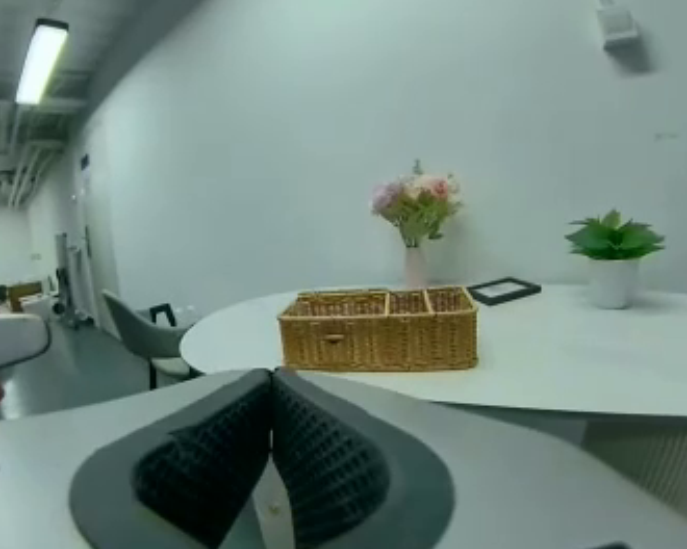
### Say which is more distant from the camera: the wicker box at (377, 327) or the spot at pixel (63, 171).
The spot at pixel (63, 171) is further.

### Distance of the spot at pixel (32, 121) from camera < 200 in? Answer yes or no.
Yes

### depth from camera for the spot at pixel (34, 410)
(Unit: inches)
The spot at pixel (34, 410) sits about 55.1 in away.

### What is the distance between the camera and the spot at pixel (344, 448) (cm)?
Somewhere near 7.7 cm.

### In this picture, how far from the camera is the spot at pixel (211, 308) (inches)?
Approximately 63.3 in.

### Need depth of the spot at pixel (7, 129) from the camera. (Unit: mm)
Estimated at 2066 mm.

